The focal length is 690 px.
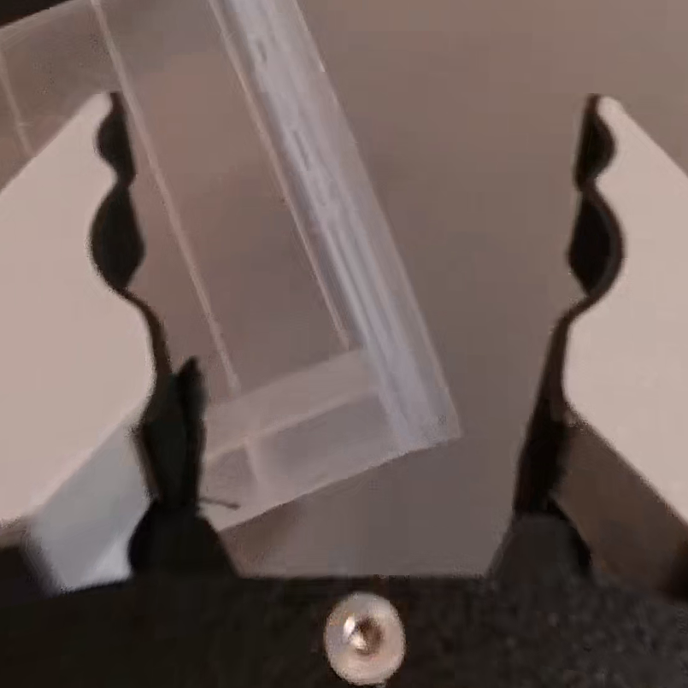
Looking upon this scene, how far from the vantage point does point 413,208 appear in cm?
20.2

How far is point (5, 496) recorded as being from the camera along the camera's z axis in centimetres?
6.9

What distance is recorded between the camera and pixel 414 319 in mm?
206

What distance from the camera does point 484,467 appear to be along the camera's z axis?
21.1 cm

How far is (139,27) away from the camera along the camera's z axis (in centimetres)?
19.6

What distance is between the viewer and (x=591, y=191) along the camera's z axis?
9.8 cm

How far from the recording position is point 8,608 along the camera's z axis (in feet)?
0.209
